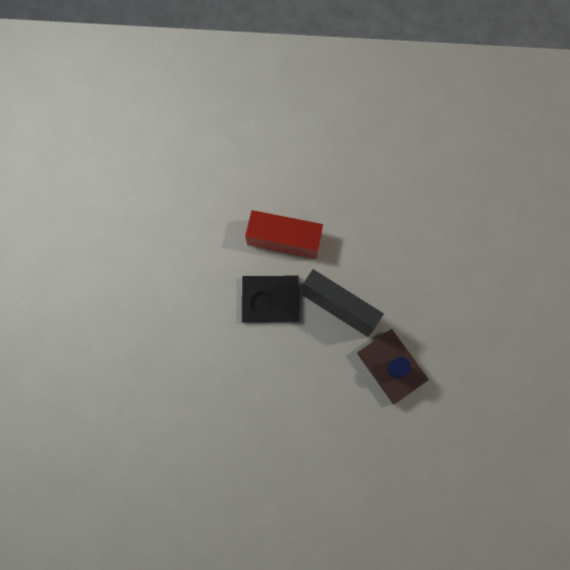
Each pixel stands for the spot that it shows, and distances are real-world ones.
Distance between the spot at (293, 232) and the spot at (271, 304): 12 cm
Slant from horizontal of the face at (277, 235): 0 deg
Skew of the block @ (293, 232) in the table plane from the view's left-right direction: 12 deg
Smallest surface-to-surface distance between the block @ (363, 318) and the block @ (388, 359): 1 cm
